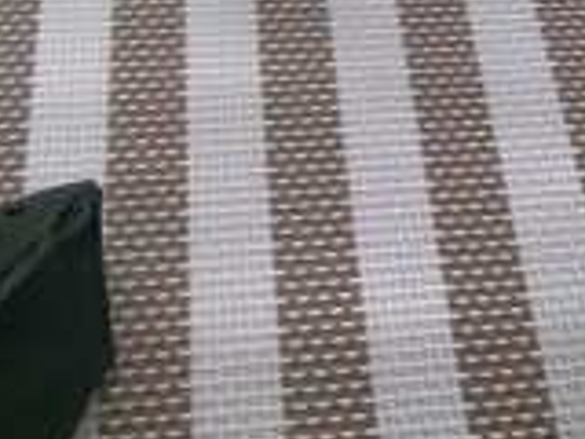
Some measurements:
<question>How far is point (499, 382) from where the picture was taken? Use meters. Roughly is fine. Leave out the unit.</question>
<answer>0.10</answer>
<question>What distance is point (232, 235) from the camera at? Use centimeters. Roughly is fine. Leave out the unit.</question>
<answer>11</answer>
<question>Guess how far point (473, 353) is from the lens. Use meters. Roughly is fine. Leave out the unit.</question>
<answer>0.10</answer>
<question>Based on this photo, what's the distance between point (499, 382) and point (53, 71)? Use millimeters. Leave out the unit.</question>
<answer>79</answer>
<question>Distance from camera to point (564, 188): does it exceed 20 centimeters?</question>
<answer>nope</answer>
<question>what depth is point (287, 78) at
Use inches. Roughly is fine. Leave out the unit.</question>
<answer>5</answer>
